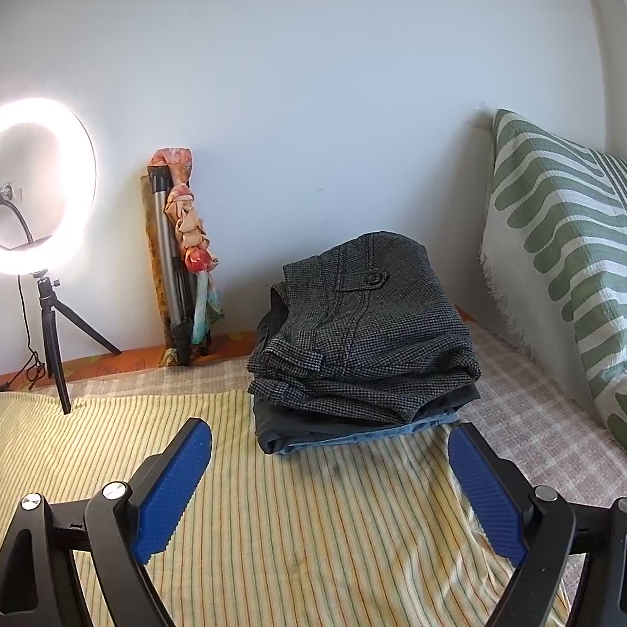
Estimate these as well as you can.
1. Is the measured width of the pants at pixel column 362, row 324 below 49 cm? Reply YES or NO.
YES
2. To end up at the pants at pixel column 362, row 324, should the checked cover at pixel column 538, row 424 be nudged left or right?
left
3. The pants at pixel column 362, row 324 stays put; if you carried the striped pillow at pixel column 591, row 255 there, would you move it right or left across the image?
left
4. If the robot picked up the checked cover at pixel column 538, row 424 and carried it over to the pants at pixel column 362, row 324, would it move up or down in the image?
up
